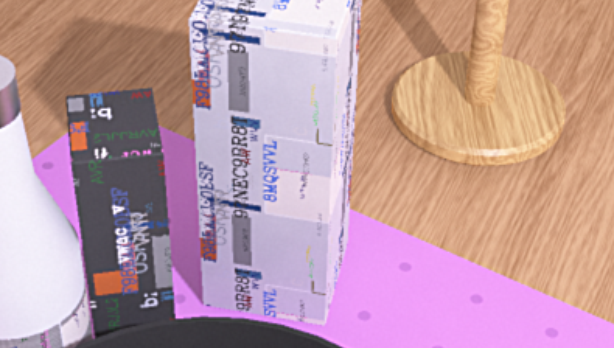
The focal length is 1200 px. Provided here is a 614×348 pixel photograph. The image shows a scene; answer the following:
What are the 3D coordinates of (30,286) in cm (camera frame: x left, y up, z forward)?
(11.4, -4.7, 50.1)

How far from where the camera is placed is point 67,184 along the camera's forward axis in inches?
30.24

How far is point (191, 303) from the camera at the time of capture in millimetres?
690

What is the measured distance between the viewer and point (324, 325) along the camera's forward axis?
2.223ft

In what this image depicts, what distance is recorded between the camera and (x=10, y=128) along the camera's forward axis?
46.9 cm

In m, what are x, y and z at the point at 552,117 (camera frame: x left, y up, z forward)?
(-0.167, 0.039, 0.810)

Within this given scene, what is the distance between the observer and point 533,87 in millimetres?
836

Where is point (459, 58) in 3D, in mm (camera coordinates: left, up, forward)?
(-110, 84, 862)

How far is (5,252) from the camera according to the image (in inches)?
19.38

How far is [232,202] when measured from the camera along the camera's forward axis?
0.633 meters

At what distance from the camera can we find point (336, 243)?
0.674 metres

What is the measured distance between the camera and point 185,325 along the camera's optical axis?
0.524 m
